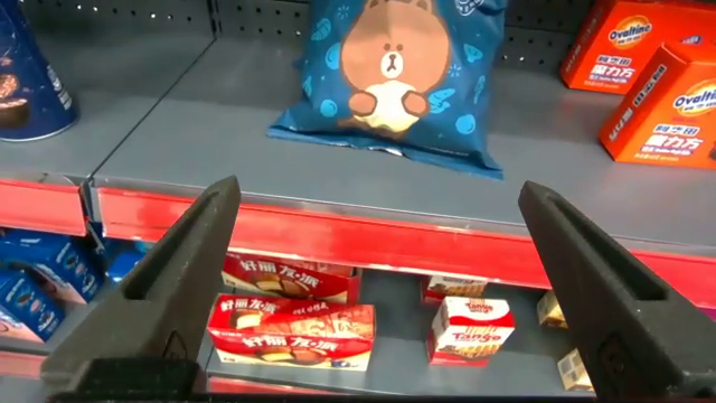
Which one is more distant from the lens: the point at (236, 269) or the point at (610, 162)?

point at (236, 269)

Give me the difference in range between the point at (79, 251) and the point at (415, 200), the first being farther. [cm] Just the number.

27.8

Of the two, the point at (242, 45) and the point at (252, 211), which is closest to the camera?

point at (252, 211)

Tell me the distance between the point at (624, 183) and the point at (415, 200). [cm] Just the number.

20.4

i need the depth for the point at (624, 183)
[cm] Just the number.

33.5

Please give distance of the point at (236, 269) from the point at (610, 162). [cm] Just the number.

51.4

